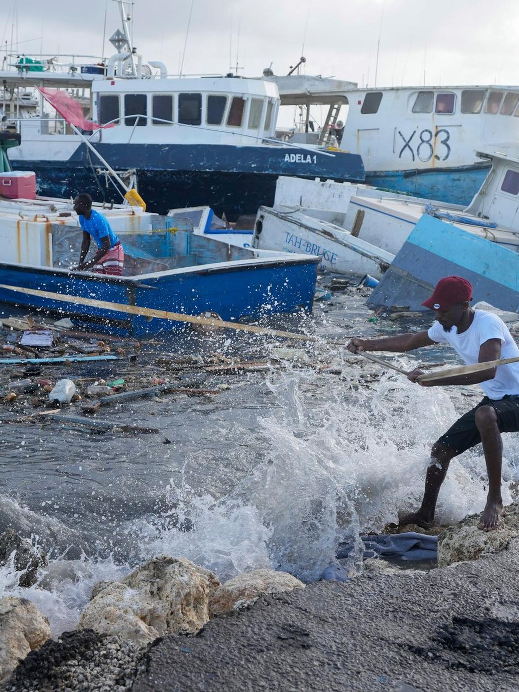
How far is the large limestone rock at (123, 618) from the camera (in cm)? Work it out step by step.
Endpoints: (82, 612), (159, 634)
Physical size ~ 31.7 cm
Size in the image = sqrt((159 - 82)**2 + (634 - 612)**2) = 80 px
Focal length ~ 780 px
Distance from the camera = focal length * physical size / size in the image = 780 * 31.7 / 80 = 309.1 cm
